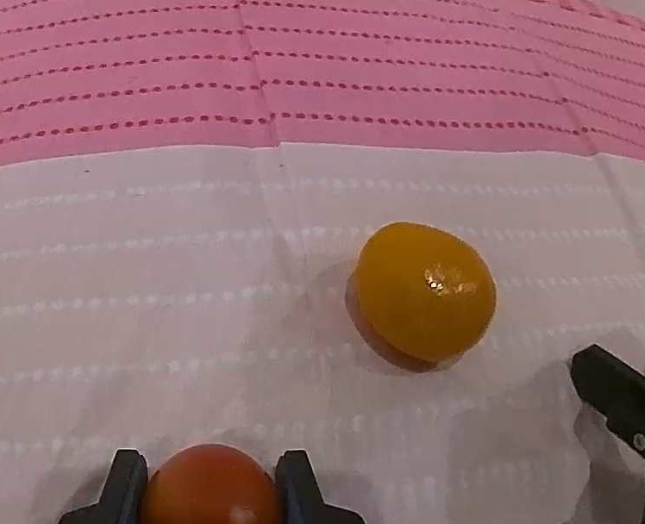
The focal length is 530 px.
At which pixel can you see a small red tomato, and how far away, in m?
(210, 516), 0.091 m

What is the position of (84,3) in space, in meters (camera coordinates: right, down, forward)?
(-0.107, -0.130, 0.219)

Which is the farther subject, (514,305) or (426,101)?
(426,101)

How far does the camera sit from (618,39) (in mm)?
296

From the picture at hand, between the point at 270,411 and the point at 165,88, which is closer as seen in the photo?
the point at 270,411

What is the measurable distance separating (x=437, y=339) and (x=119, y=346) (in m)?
0.085

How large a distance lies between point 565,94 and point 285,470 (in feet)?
0.751

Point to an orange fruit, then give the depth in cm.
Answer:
(425, 292), 13.1 cm

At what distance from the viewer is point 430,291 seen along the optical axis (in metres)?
0.131

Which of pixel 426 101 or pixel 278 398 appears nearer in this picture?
pixel 278 398

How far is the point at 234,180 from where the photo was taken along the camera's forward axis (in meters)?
0.172

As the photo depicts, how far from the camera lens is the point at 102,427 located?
0.403 ft

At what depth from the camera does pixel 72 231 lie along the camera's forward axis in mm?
152

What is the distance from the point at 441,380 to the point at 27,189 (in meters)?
0.145

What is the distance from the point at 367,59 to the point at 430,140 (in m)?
0.051

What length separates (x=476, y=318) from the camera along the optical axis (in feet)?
0.446

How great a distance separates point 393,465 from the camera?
13.2cm

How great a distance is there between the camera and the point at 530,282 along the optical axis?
0.173m

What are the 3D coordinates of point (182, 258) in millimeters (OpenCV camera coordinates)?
(-41, -1, 154)
